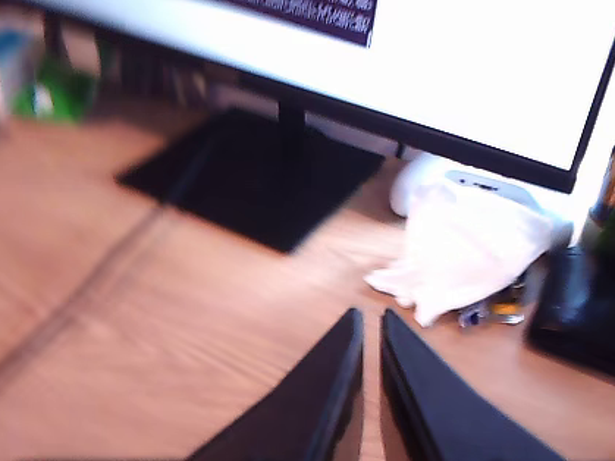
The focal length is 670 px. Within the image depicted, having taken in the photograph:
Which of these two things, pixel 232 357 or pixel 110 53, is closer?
pixel 232 357

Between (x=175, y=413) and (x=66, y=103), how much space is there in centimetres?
39.2

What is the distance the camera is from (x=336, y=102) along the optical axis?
48.2 centimetres

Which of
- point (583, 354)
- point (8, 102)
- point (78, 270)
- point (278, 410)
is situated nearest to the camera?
point (278, 410)

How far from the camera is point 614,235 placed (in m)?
0.498

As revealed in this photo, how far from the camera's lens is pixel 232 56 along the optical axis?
51.1 centimetres

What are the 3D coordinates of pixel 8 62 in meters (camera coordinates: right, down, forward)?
(-0.291, -0.165, 0.669)

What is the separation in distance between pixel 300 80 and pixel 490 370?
0.246 meters

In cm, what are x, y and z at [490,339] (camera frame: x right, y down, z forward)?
(12.9, 7.7, 46.7)

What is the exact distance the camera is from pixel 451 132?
0.448m

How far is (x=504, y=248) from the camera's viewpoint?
0.476 m

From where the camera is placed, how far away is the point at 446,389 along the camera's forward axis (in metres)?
0.096

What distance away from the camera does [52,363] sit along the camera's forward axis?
0.437 meters

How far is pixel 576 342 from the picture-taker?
0.445 meters

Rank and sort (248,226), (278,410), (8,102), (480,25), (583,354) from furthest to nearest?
1. (8,102)
2. (248,226)
3. (583,354)
4. (480,25)
5. (278,410)

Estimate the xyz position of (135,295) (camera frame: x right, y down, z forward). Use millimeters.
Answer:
(-120, 45, 487)

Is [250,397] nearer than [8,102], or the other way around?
[250,397]

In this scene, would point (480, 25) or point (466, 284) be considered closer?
point (480, 25)

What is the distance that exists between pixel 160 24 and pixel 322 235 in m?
0.213

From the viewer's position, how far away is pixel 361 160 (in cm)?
64.2

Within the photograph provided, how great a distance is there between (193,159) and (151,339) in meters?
0.219

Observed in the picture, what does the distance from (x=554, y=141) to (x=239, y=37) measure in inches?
9.53

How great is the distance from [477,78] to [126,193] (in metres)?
0.319
